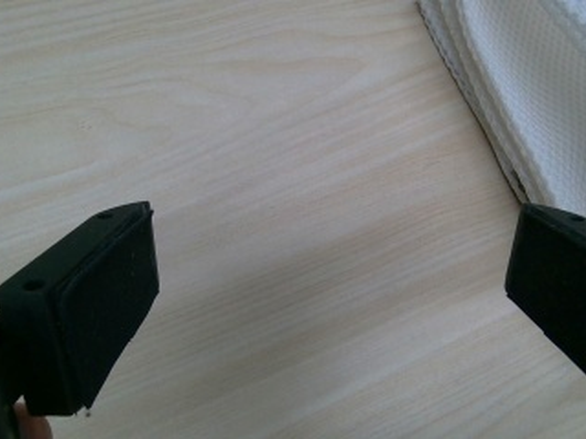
Question: Along the viewing direction, how far away is the spot at pixel (79, 342)?
A. 3.2 cm B. 6.7 cm
Answer: B.

Question: Can you tell how far the spot at pixel (191, 41) is from the camera?
A. 30.9 cm B. 18.6 cm
Answer: B.

Question: Which one is deeper in the image, the spot at pixel (242, 21) or the spot at pixel (233, 315)?
A. the spot at pixel (242, 21) B. the spot at pixel (233, 315)
Answer: A.

